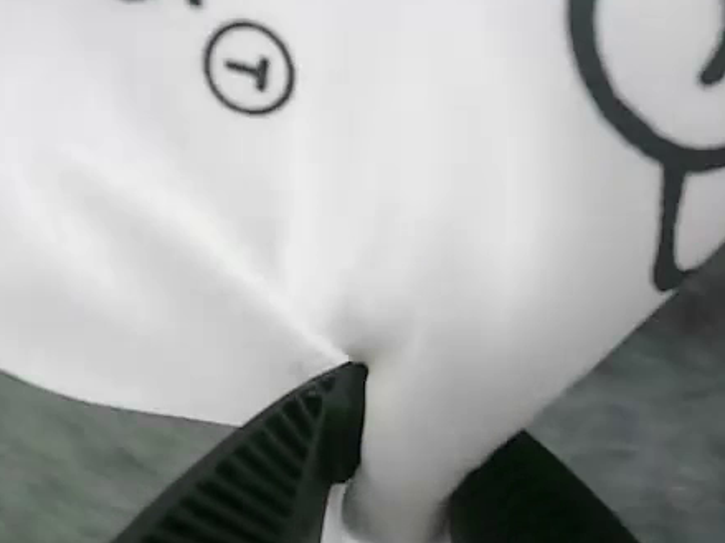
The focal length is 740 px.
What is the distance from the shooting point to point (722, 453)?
0.141 m

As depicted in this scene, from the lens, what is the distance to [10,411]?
0.599 feet

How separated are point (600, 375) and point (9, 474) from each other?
15.1 cm

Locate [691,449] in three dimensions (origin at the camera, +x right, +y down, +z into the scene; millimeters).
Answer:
(65, 36, 143)

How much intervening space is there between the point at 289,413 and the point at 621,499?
0.082 meters

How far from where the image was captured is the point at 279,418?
0.115 m

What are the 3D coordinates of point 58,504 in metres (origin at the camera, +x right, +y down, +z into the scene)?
(-0.078, 0.060, 0.203)

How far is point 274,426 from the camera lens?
0.372 feet

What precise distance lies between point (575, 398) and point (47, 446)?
126 mm

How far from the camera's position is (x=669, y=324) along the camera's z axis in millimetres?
126

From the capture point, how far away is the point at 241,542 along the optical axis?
0.300ft

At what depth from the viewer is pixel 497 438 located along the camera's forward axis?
11.6 cm

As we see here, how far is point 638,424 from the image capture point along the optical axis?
142 millimetres

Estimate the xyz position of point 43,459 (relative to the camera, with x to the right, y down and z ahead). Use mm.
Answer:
(-77, 46, 192)

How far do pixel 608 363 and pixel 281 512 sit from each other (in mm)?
68

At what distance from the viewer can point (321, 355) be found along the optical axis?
135 millimetres
